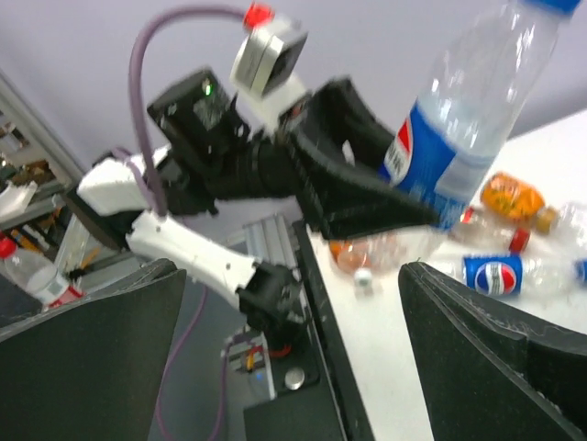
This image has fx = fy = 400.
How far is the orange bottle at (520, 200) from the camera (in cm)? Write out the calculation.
Physical size ~ 6.5 cm
Edges: (511, 220), (529, 184)
Apparent size = sqrt((529 - 511)**2 + (220 - 184)**2) = 40 px
Distance = focal length * physical size / apparent size = 400 * 6.5 / 40 = 65.0 cm
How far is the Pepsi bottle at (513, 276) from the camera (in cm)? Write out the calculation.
Physical size ~ 6.1 cm
Edges: (513, 254), (513, 296)
Apparent size = 296 - 254 = 42 px
Distance = focal length * physical size / apparent size = 400 * 6.1 / 42 = 58.1 cm
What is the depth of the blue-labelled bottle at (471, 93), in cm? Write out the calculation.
Physical size ~ 5.4 cm
Edges: (431, 72), (516, 118)
Apparent size = sqrt((516 - 431)**2 + (118 - 72)**2) = 97 px
Distance = focal length * physical size / apparent size = 400 * 5.4 / 97 = 22.3 cm
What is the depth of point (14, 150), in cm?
81.8
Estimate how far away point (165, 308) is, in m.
0.13
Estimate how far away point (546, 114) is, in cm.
83.7
